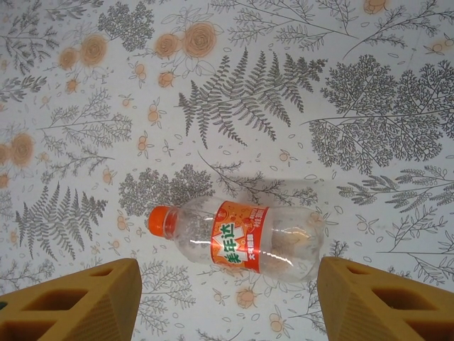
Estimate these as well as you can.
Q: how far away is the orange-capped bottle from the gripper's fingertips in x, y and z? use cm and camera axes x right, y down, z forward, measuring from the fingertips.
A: (3.8, 2.7, 14.4)
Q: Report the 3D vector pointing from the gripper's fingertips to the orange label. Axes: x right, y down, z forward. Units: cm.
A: (0.8, 0.9, 13.3)
